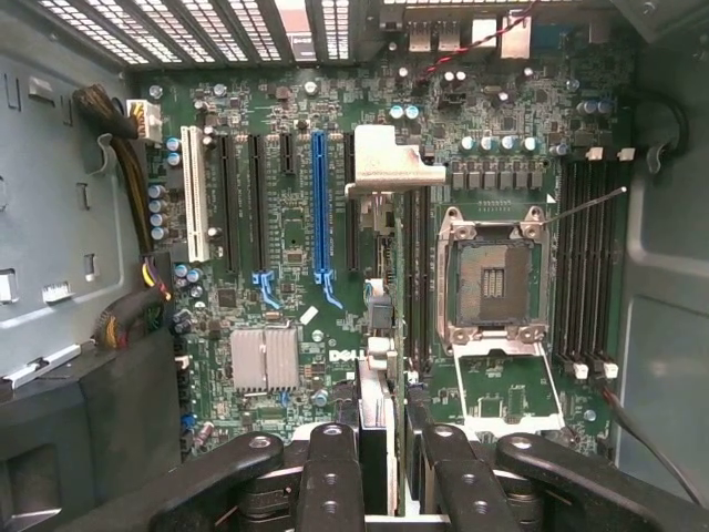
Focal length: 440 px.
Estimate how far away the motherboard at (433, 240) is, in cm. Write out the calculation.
True size: about 31.7 cm
Edges: (155, 239), (622, 241)
Size in pixels = sqrt((622 - 155)^2 + (241 - 239)^2) = 467 px
Depth = focal length * true size / size in pixels = 440 * 31.7 / 467 = 29.9 cm
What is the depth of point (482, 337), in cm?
29.8
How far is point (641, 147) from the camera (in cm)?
28.1
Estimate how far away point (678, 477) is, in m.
0.23
